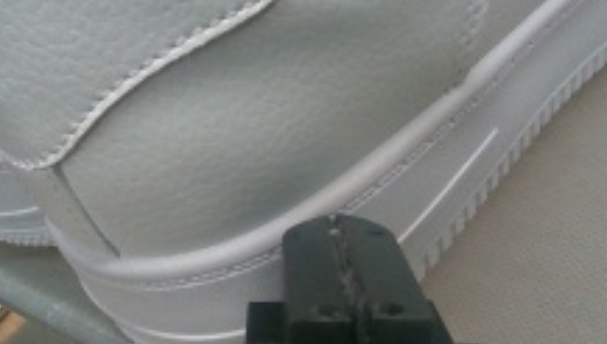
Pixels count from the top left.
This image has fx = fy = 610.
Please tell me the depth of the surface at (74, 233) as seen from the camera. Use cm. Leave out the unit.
11.4
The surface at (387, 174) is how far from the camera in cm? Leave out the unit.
11.3
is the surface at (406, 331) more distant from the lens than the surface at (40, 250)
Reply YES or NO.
NO.
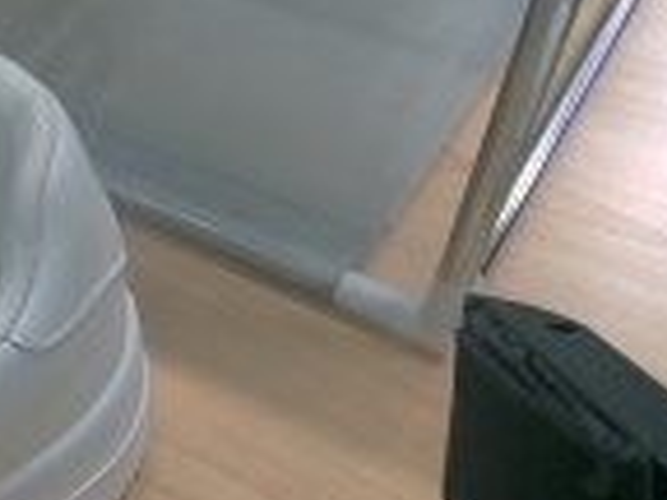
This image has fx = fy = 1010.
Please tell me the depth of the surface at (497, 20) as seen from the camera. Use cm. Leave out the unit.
41.1
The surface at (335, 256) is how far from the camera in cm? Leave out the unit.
30.9
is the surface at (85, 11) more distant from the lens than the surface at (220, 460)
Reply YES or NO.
YES.
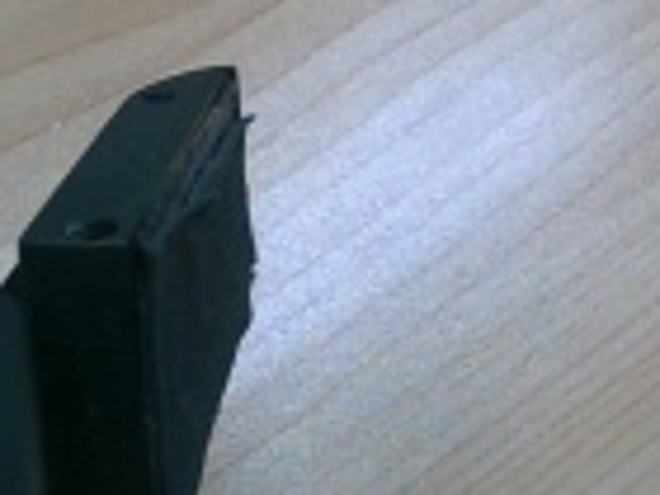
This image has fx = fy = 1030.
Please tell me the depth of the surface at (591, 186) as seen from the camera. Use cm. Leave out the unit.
17.1
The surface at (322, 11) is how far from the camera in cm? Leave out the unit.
17.8
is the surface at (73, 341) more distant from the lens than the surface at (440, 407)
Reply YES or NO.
NO.
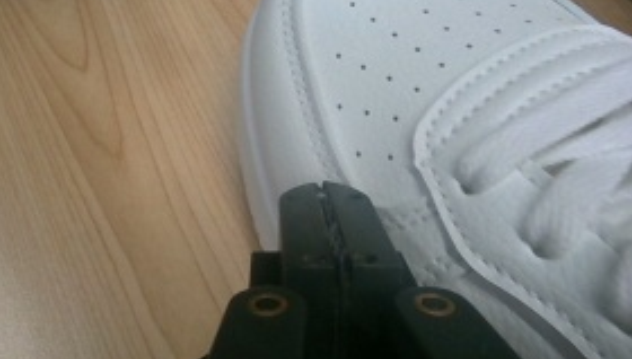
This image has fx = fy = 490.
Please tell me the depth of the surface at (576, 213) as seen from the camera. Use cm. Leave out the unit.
9.5
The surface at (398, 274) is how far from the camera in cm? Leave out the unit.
7.8
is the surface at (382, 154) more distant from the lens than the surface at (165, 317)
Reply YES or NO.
NO.
